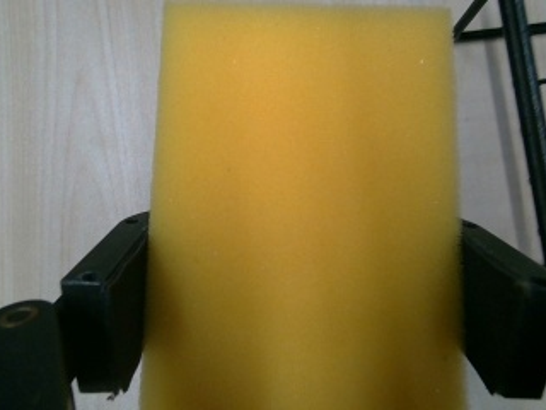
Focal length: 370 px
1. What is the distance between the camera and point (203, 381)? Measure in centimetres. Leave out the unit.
7
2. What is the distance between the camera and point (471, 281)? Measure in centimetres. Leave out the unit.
7
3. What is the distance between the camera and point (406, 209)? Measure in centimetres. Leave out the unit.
7
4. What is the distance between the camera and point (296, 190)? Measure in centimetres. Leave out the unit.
7
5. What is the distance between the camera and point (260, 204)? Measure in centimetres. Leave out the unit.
7
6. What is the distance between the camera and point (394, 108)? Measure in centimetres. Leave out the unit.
7
